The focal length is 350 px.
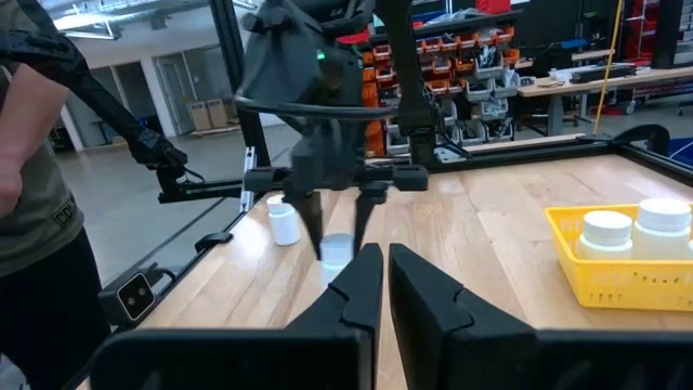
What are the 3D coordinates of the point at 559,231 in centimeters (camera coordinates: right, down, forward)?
(21.5, 3.5, 35.4)

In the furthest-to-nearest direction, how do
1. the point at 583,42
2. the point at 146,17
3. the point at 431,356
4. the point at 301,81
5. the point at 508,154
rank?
the point at 146,17 > the point at 583,42 > the point at 508,154 > the point at 301,81 > the point at 431,356

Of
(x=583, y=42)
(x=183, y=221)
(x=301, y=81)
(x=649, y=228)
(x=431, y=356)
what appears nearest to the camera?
(x=431, y=356)

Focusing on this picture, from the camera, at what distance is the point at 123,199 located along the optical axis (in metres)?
3.763

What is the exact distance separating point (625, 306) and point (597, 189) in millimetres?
300

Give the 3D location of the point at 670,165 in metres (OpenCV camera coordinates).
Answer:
(0.515, -0.050, 0.553)

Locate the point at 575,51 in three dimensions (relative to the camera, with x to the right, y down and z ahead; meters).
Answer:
(2.016, -1.281, 3.069)

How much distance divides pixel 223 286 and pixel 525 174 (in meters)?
0.553

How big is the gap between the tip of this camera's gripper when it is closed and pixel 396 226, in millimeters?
435

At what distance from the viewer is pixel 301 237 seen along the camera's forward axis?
1.842ft

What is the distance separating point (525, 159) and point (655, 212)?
16.93 inches

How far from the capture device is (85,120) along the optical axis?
15.469ft

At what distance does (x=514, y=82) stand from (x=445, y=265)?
2.195m

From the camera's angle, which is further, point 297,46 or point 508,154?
point 508,154

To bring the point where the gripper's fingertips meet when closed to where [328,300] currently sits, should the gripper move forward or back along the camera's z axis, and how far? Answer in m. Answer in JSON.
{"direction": "back", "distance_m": 0.041}

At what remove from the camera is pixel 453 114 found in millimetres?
2311

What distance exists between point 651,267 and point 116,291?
51.9 centimetres

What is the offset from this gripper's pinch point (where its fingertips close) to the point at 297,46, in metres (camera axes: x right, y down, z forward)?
(-0.047, -0.128, 0.145)

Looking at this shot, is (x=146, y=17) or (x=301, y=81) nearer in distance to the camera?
(x=301, y=81)

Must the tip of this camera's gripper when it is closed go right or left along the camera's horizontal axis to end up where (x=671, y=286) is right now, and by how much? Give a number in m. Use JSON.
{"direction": "right", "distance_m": 0.259}

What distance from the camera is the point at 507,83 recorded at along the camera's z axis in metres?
2.206

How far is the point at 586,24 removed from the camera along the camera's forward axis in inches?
126.19

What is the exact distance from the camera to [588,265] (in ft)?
0.984

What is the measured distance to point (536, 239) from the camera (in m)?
0.439

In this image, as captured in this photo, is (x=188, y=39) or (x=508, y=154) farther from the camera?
(x=188, y=39)

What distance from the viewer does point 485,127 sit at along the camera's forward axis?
228.7 centimetres

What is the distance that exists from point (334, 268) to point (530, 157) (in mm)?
536
